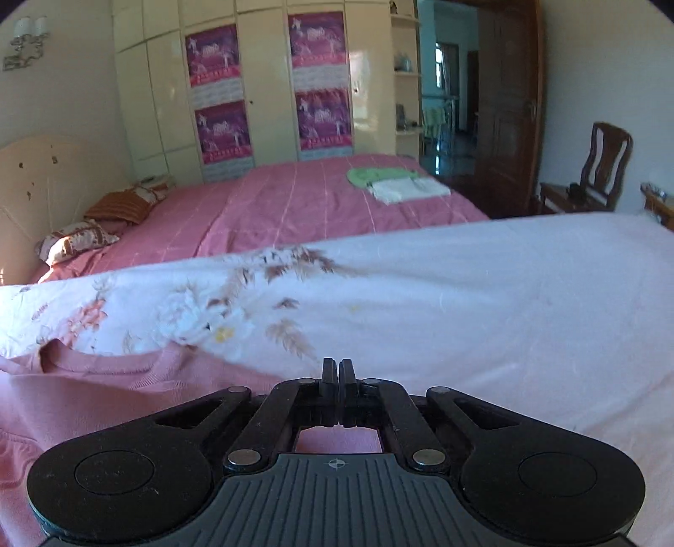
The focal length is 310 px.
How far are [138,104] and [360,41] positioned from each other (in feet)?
5.646

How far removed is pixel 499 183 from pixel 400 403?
3.164 m

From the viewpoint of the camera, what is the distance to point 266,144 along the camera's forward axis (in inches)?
83.37

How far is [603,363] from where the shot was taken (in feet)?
0.583

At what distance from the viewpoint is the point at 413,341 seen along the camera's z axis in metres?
0.226

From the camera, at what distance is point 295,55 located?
1756mm

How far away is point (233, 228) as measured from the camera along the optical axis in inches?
39.18

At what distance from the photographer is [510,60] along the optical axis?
1.912 meters

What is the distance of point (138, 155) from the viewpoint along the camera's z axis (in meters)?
1.966

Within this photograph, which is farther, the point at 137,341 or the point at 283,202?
the point at 283,202

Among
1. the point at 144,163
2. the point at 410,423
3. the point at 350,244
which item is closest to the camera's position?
the point at 410,423

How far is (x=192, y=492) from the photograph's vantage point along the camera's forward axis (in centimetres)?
4.3

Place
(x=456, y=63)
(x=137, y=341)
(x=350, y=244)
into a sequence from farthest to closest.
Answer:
1. (x=456, y=63)
2. (x=350, y=244)
3. (x=137, y=341)

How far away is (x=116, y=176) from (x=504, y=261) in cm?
241.0

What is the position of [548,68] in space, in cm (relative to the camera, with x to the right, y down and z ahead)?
(172.8, -181.9, 164.8)

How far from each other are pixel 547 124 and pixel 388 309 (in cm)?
279.6

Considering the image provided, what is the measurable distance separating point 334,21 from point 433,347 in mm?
2395

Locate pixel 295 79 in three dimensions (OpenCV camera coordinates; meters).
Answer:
(-0.299, -1.504, 1.865)

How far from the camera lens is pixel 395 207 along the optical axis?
104.3cm

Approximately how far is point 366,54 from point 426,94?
1827 millimetres

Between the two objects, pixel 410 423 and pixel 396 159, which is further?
pixel 396 159

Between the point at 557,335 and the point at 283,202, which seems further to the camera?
the point at 283,202

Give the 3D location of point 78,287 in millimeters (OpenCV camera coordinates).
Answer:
(-364, -5, 333)
